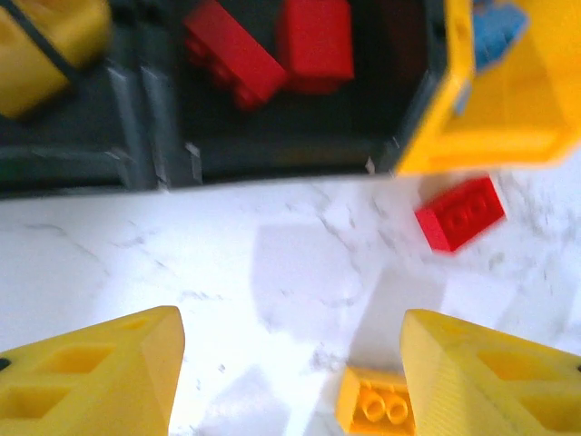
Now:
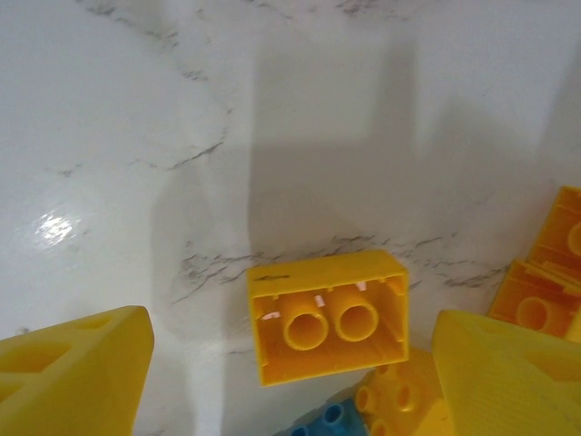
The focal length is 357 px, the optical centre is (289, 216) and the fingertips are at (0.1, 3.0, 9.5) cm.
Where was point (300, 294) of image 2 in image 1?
[376, 388]
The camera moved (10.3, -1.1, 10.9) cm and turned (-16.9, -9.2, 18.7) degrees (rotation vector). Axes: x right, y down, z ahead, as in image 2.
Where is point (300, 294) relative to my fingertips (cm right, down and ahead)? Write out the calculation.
Match in image 1: (376, 388)
Lens distortion: small
With the camera's turn undone = (376, 388) rotated by (16.9, 9.2, -18.7) degrees = (463, 235)
Shift in x = 463 − 300 = 163 px
Pixels from centre = 463 − 289 = 174 px
Depth = (focal length × move right − pixels from centre × move ahead) ÷ shift = (357 × 10.3 − 174 × 10.9) ÷ 163 = (3677.1 − 1896.6) ÷ 163 = 1780.5 ÷ 163 = 10.9 cm
Right of the camera = (x − centre x) × depth ÷ focal length = (300 − 289) × 10.9 ÷ 357 = 0.3 cm
Down from the camera = (y − centre y) × depth ÷ focal length = (294 − 216) × 10.9 ÷ 357 = 2.4 cm
Offset = (right, down, depth) − fingertips = (0.3, 2.4, 10.9) − (0.1, 3.0, 9.5) = (0.2, -0.6, 1.4) cm
Is that point where the fingertips would close? maybe
